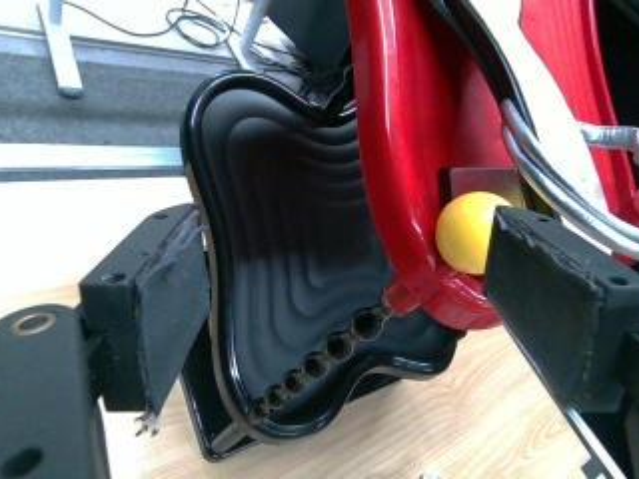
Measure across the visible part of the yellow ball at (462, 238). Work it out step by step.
Physical size ≈ 3.0 cm
Opposite edges: (453, 266), (479, 193)
Apparent size = sqrt((479 - 453)^2 + (266 - 193)^2) = 77 px
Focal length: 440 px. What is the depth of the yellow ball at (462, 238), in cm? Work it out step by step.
Distance from the camera = focal length * physical size / apparent size = 440 * 3.0 / 77 = 17.1 cm
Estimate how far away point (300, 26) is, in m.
2.067
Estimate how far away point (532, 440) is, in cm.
59.4
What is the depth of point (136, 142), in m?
1.402
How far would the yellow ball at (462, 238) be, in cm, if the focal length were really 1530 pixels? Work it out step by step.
Distance from the camera = focal length * physical size / apparent size = 1530 * 3.0 / 77 = 59.6 cm
